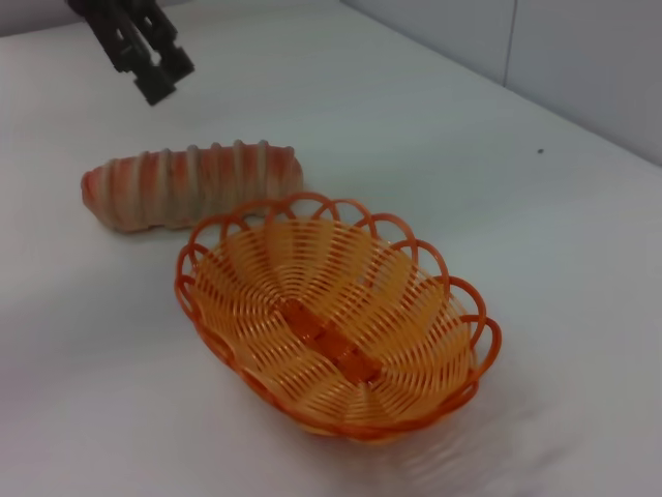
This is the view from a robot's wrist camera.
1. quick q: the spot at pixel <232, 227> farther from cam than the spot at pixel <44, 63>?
No.
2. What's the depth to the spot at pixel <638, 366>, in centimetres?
32.1 cm.
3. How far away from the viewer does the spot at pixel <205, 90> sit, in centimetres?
61.6 cm.
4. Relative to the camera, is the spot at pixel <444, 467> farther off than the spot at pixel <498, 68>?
No.
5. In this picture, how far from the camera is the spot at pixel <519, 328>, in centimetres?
34.4 cm.
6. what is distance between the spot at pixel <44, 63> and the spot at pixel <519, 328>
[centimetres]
59.1 cm.
